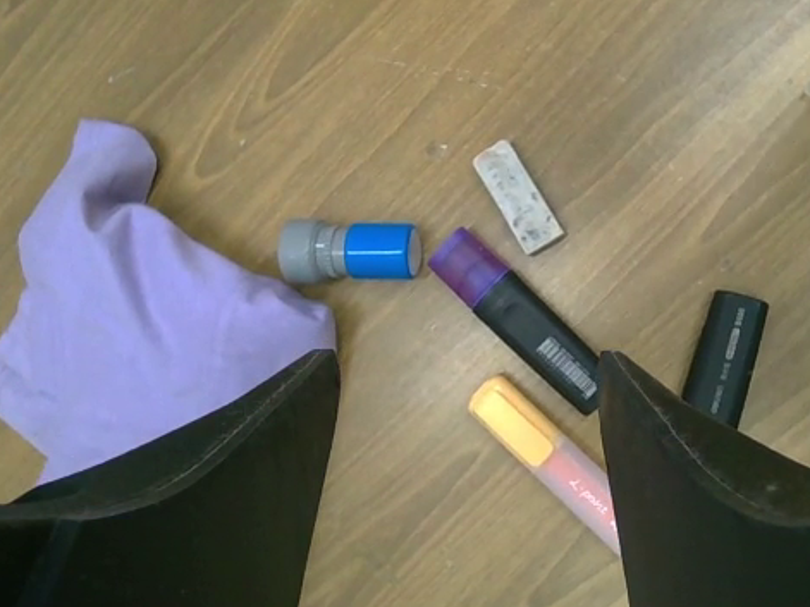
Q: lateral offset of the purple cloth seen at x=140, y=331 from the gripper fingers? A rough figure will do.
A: Left by 0.16 m.
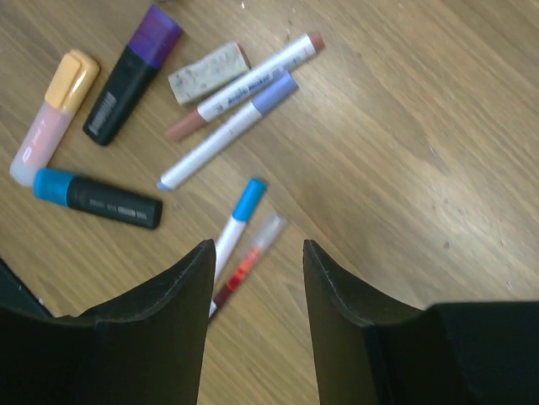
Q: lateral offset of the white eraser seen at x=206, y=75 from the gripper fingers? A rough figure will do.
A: Left by 0.04 m.
